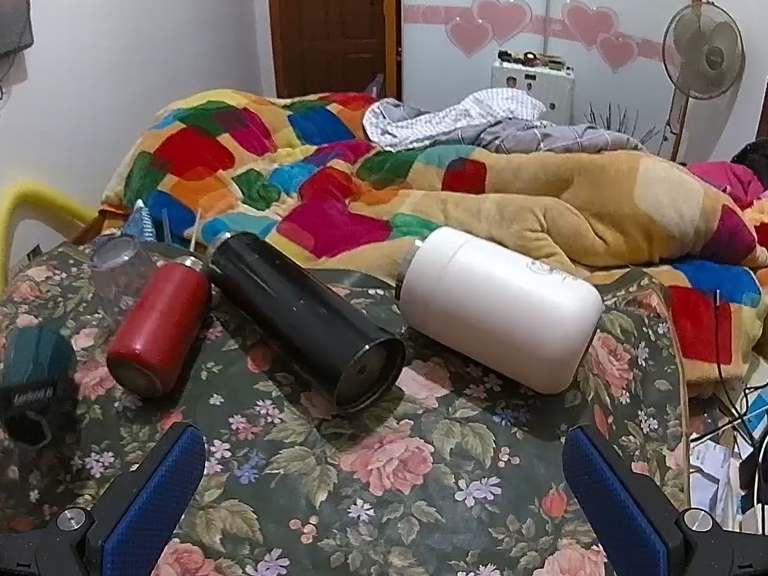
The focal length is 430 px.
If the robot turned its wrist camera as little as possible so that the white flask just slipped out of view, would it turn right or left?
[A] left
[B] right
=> A
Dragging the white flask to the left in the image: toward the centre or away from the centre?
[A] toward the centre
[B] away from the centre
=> A
